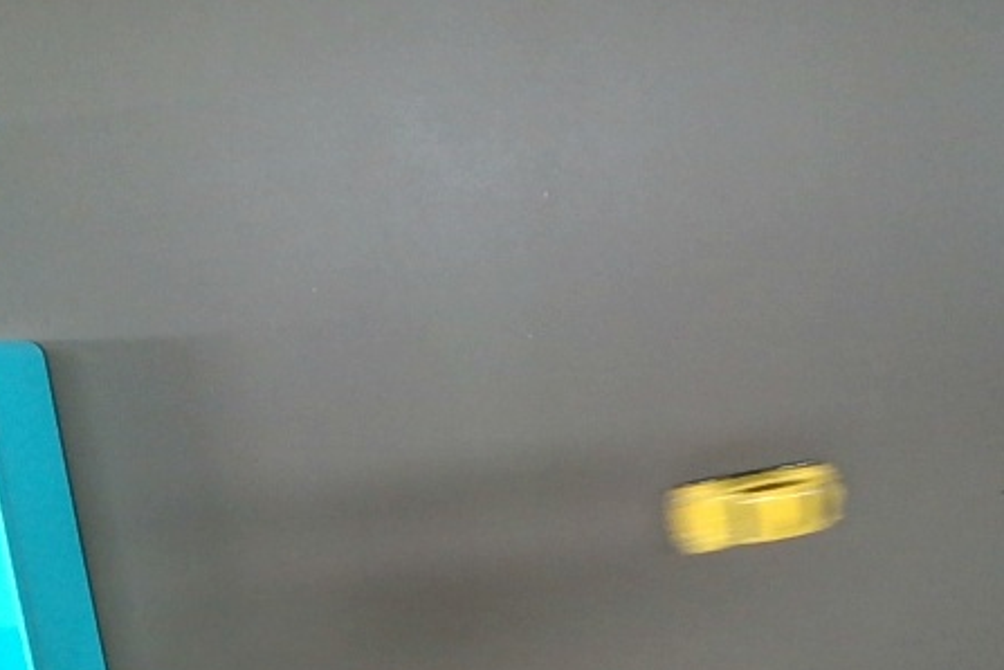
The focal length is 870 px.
I'm about to grab the car at (755, 506). How wide is it in centimeters? Tell me briefly. -> I'd say 4.6cm.
What size is the car at (755, 506) along its longest edge in centimeters? Tell me briefly. -> Around 12.3cm, longest side.
camera to the teal bin at (72, 536) distance pls
[centimeters] Tell me briefly. -> Roughly 58.9cm from the viewpoint.
